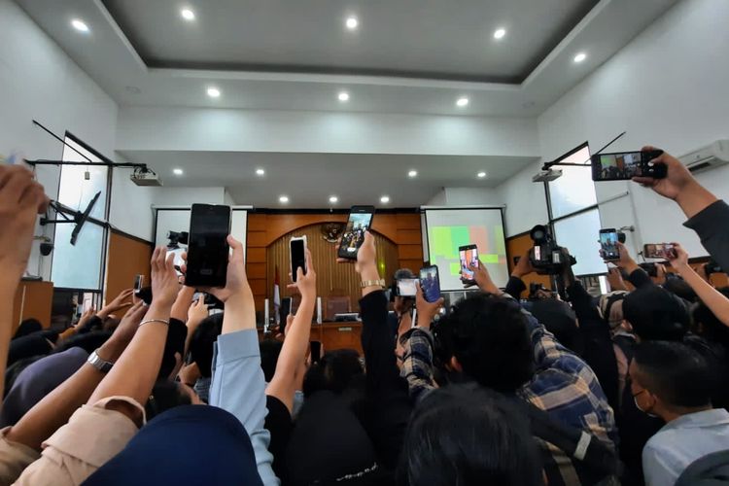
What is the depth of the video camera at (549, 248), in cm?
202.3
